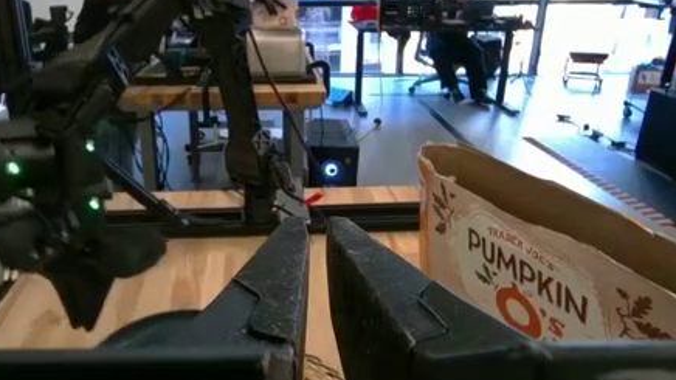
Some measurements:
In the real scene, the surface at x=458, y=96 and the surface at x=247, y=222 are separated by 370.1 centimetres, point to point.
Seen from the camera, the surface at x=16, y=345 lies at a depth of 56.8 centimetres.
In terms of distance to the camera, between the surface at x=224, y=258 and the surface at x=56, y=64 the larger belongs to the surface at x=224, y=258.
